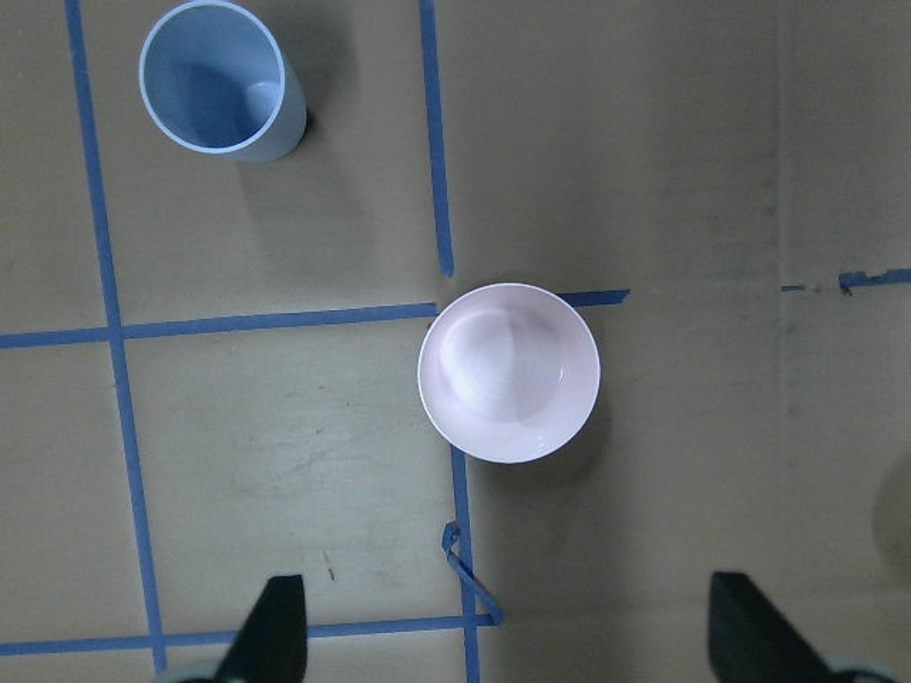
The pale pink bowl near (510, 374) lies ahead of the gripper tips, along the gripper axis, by 314 mm.
